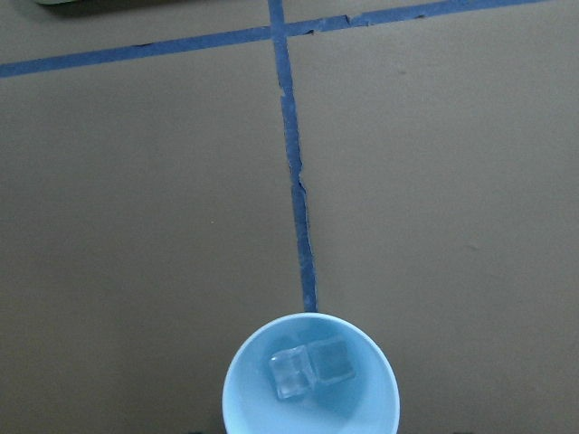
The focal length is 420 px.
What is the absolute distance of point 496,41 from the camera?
0.927ft

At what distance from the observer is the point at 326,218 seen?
10.82 inches

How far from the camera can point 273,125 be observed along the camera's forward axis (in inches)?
11.15

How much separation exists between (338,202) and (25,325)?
8.76 inches

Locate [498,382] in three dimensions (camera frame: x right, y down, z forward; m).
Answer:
(0.129, 0.104, 0.259)

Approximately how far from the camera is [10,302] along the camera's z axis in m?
0.278

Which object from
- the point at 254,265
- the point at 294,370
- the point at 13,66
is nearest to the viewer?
the point at 294,370

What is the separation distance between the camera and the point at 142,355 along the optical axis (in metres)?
0.270

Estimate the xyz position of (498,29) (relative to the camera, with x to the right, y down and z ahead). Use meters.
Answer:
(0.141, -0.127, 0.283)

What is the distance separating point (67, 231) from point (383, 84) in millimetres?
235

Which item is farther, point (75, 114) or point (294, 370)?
point (75, 114)

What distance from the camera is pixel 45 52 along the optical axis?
0.296 metres

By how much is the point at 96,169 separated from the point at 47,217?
46 millimetres

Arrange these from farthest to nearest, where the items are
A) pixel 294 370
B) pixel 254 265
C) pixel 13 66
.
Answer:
pixel 13 66 > pixel 254 265 > pixel 294 370

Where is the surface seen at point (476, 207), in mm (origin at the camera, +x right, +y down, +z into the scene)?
(120, -5, 271)

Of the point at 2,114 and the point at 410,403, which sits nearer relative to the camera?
the point at 410,403

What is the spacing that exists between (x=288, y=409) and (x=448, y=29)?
0.267 m

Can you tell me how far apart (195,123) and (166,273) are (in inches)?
4.06

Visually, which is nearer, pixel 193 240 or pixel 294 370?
pixel 294 370

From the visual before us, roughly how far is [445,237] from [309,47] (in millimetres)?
157

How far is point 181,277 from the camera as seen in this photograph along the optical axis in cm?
27.5

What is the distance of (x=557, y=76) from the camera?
27.8 centimetres

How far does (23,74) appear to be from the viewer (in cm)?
29.6
